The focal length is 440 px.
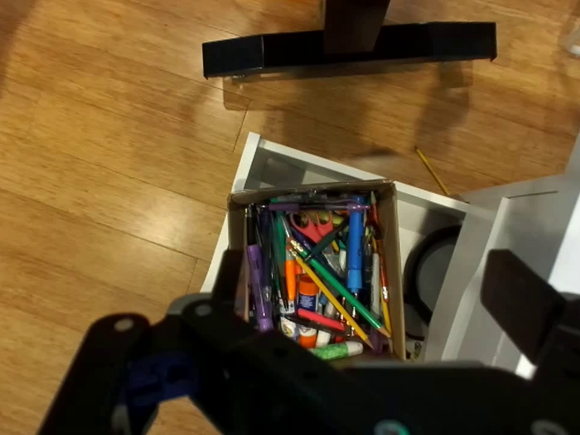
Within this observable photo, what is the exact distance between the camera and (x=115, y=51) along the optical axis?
110.2 centimetres

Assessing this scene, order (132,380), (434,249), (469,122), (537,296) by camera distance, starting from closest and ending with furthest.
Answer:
(132,380)
(537,296)
(434,249)
(469,122)

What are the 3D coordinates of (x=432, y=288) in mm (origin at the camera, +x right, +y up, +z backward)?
(223, -111, -700)

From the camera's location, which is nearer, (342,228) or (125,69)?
(342,228)

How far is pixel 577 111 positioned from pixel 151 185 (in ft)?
3.329

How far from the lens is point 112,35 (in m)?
1.103

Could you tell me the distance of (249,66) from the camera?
951mm

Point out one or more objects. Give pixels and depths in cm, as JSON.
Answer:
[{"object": "slimmer purple pen", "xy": [315, 207], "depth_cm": 55.2}, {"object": "blue marker", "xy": [354, 251], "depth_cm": 54.9}, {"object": "yellow pencil", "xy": [329, 294], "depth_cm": 55.1}]

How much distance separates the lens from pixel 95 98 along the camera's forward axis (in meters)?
1.104

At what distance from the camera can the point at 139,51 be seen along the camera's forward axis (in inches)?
43.22

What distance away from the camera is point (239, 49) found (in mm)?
952

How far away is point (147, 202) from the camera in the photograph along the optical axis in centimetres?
109.2

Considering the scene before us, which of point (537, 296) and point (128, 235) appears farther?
point (128, 235)

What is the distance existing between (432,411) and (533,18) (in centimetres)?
120.6

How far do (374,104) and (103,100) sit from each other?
2.199 ft

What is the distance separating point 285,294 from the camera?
55.6 cm

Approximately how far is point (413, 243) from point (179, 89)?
69.9 centimetres

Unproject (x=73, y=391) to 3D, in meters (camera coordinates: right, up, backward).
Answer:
(-0.043, -0.034, -0.086)
